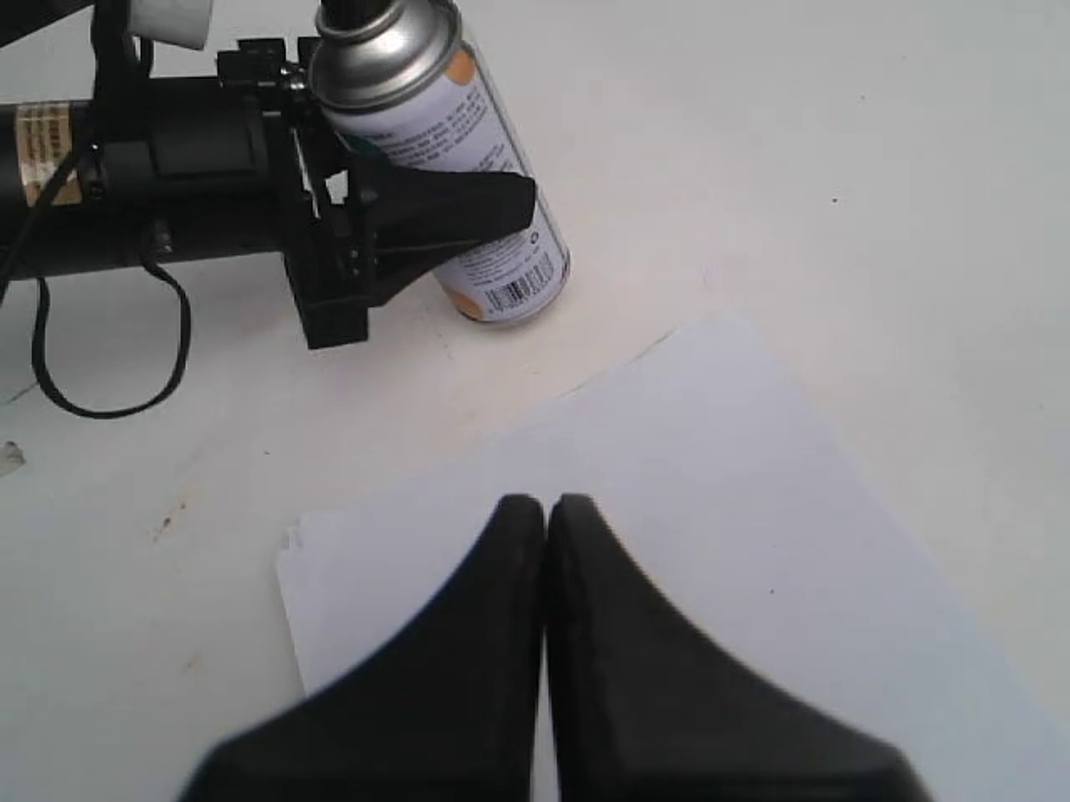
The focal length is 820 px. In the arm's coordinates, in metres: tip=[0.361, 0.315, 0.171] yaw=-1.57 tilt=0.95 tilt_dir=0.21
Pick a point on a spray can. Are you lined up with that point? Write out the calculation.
Spray can: pixel (403, 87)
Where the gripper would land if it went straight down: (683, 763)
Gap right in the picture ≈ -0.058 m
Gap up in the picture ≈ 0.179 m
Picture right, in the arm's axes = (cos(yaw), sin(yaw)) = (cos(-1.57), sin(-1.57)) = (0.001, -1.000)
Picture up, in the arm's axes = (-sin(yaw), cos(yaw)) = (1.000, 0.001)
Move = gap right × picture right + gap up × picture up = -0.058 × (0.001, -1.000) + 0.179 × (1.000, 0.001) = (0.179, 0.058) m
Target = tip + move = (0.361, 0.315) + (0.179, 0.058) = (0.540, 0.373) m
Length of the move = √(0.179² + 0.058²) = 0.188 m
Lined up (within 0.02 m)? 0.188 ≥ 0.02, so no
